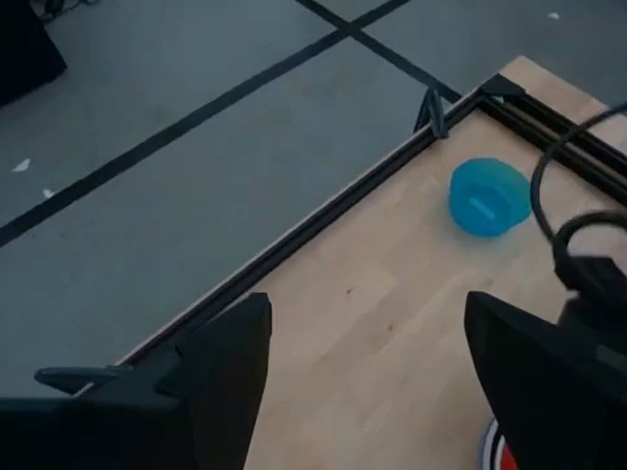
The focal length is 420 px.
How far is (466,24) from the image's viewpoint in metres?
2.105

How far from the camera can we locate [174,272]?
4.449 feet

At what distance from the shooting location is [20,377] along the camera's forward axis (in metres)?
1.185

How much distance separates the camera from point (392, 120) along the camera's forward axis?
1729 mm

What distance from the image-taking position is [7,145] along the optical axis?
1593 millimetres

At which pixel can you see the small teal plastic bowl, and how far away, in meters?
(490, 197), 0.622 meters

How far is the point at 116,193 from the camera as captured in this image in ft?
4.924

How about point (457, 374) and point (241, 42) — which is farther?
point (241, 42)

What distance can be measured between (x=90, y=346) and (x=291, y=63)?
1.377 meters

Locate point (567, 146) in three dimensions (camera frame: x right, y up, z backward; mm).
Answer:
(419, 145, -672)

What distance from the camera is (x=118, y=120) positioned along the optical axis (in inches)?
65.99

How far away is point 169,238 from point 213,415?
1.426 meters

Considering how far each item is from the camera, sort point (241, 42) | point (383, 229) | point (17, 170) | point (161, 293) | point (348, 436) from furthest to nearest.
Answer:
point (241, 42) → point (17, 170) → point (161, 293) → point (383, 229) → point (348, 436)

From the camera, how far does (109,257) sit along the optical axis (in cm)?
137.7

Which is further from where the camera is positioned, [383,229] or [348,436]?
[383,229]

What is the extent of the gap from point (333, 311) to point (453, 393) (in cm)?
17.2

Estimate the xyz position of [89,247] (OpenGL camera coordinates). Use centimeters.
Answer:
(-72.1, -4.0, -139.4)

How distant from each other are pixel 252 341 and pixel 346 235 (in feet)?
1.657
